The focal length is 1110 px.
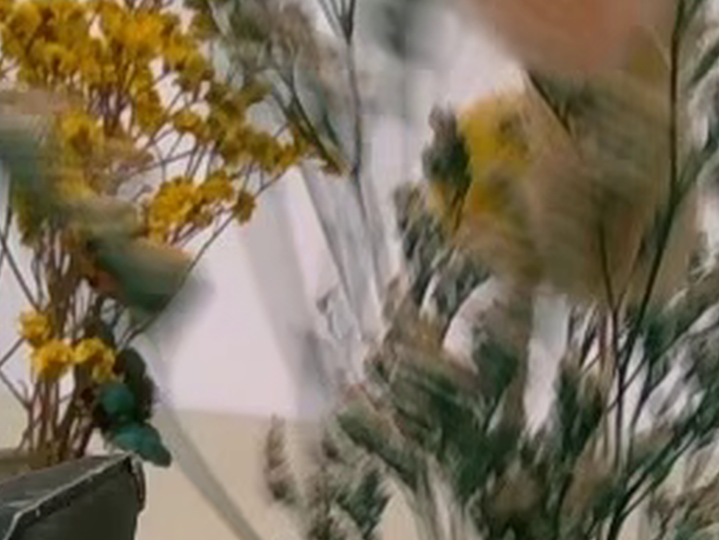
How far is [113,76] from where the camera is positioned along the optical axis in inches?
11.38

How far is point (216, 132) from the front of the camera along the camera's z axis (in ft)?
0.999

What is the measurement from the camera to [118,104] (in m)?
0.288

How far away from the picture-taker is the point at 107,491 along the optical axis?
9.3cm

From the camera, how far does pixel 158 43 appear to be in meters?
0.292

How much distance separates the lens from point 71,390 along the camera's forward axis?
1.020 feet
